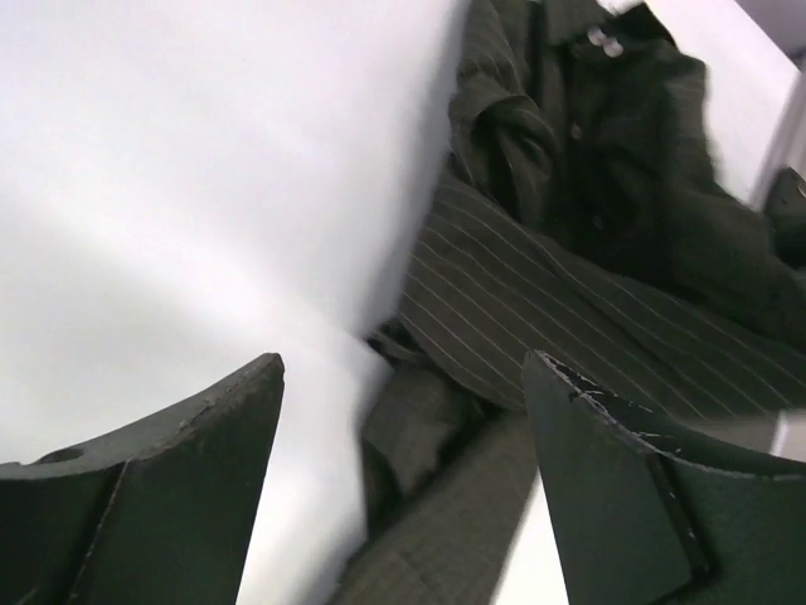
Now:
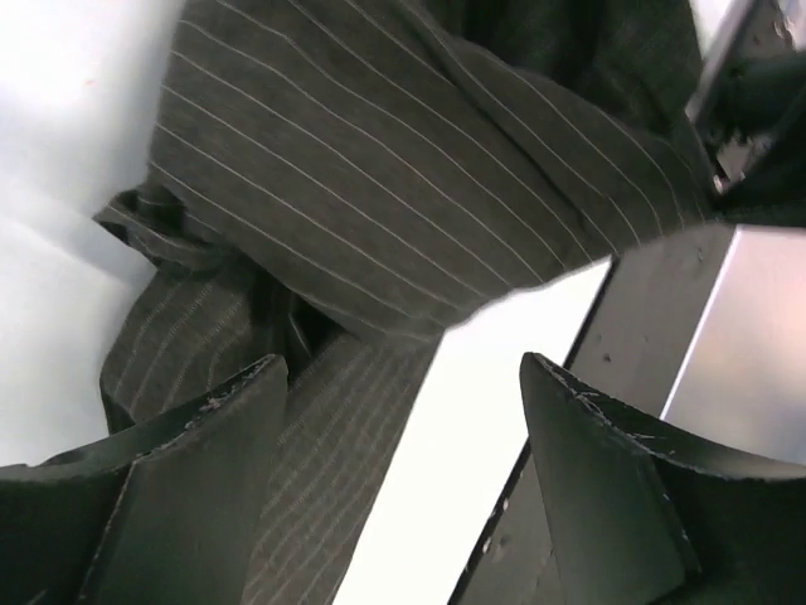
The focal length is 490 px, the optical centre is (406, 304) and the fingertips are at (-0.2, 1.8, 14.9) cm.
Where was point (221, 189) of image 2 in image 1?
[425, 324]
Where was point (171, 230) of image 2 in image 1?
[406, 343]
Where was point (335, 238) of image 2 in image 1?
[478, 357]
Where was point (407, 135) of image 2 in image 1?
[527, 306]
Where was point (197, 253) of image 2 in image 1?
[418, 356]
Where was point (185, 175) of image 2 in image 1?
[411, 316]
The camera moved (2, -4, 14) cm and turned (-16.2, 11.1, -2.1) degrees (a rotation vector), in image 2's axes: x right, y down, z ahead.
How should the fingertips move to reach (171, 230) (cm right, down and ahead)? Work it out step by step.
In image 1: (406, 343)
Lens distortion: small
Corrected for the turn = (406, 343) rotated by (16.2, -11.1, 2.1) degrees = (309, 200)
Disparity in x = 309 - 171 = 138 px
Pixels from centre = 309 - 406 = -97 px
Depth = (focal length * move right - pixels from centre * move ahead) / disparity = (490 * 2 - (-97) * 14) / 138 = (980 - (-1358)) / 138 = 2338 / 138 = 16.9 cm
Right of the camera = (x - centre x) * depth / focal length = (171 - 406) * 16.9 / 490 = -8.1 cm
Down from the camera = (y - centre y) * depth / focal length = (230 - 304) * 16.9 / 490 = -2.6 cm
Offset = (right, down, depth) - fingertips = (-8.1, -2.6, 16.9) - (-0.2, 1.8, 14.9) = (-7.9, -4.4, 2.0) cm
Between the fingers? no
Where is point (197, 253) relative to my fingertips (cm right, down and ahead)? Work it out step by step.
In image 1: (418, 356)
Lens distortion: small
Corrected for the turn = (418, 356) rotated by (16.2, -11.1, 2.1) degrees = (322, 214)
Disparity in x = 322 - 197 = 125 px
Pixels from centre = 322 - 406 = -84 px
Depth = (focal length * move right - pixels from centre * move ahead) / disparity = (490 * 2 - (-84) * 14) / 125 = (980 - (-1176)) / 125 = 2156 / 125 = 17.2 cm
Right of the camera = (x - centre x) * depth / focal length = (197 - 406) * 17.2 / 490 = -7.3 cm
Down from the camera = (y - centre y) * depth / focal length = (253 - 304) * 17.2 / 490 = -1.8 cm
Offset = (right, down, depth) - fingertips = (-7.3, -1.8, 17.2) - (-0.2, 1.8, 14.9) = (-7.1, -3.6, 2.3) cm
Between the fingers? no
